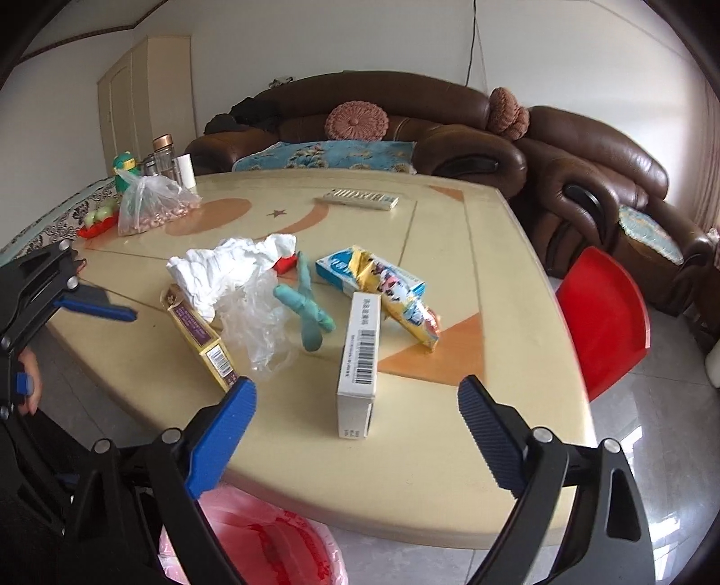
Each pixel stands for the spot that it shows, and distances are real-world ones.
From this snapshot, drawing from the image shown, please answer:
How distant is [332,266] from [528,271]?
0.276 m

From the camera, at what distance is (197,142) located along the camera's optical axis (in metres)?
1.246

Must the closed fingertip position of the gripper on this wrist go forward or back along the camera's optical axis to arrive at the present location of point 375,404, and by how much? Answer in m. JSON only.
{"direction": "forward", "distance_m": 0.070}

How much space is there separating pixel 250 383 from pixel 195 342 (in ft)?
0.282

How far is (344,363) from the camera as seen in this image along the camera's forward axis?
0.151 metres

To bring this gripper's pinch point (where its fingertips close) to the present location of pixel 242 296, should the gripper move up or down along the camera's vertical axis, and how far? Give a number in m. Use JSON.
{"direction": "up", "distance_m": 0.042}

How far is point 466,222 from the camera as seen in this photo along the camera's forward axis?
1.501ft

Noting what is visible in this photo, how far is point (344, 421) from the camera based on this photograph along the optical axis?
0.158 meters

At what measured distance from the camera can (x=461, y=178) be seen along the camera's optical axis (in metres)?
1.001

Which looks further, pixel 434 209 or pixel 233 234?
pixel 434 209

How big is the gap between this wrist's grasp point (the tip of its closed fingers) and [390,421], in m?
0.079

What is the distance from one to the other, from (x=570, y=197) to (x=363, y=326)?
4.101ft

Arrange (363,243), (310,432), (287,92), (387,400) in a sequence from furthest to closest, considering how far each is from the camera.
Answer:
(287,92) → (363,243) → (387,400) → (310,432)

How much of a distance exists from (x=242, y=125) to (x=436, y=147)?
118.6 cm

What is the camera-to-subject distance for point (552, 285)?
1088 mm

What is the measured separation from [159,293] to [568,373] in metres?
0.489

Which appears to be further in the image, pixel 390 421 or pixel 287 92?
pixel 287 92

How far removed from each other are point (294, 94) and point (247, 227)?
65.52 inches

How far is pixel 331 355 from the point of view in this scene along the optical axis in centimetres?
23.5

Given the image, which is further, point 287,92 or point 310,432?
point 287,92

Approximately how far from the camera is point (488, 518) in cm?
12.4

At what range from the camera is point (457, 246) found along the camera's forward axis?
38.5 cm

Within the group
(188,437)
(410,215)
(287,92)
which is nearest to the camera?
(188,437)

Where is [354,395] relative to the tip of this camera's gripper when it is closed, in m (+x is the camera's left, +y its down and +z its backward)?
(0.003, 0.011, -0.008)

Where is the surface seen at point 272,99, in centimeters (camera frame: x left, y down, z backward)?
(60.1, -145.1, -150.1)

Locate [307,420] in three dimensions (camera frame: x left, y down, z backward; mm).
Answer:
(37, 86, -188)

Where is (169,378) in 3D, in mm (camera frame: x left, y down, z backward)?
(174, 70, -208)
